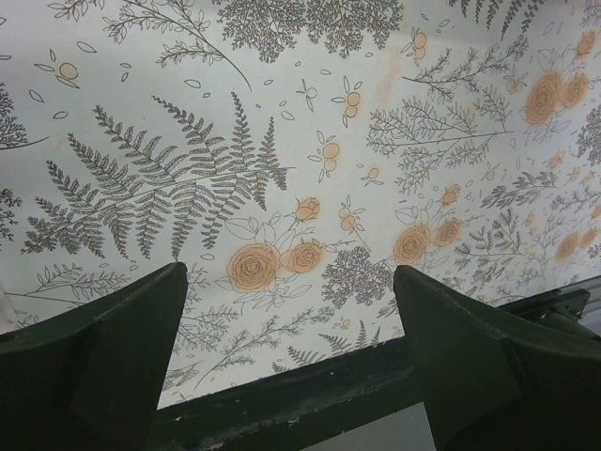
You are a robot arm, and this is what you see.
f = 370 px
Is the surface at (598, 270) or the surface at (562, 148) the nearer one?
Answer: The surface at (562, 148)
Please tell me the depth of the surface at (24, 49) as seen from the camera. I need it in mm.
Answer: 165 mm
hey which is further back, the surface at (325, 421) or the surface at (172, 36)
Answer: The surface at (325, 421)
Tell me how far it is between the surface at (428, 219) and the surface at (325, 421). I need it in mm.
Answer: 235 mm
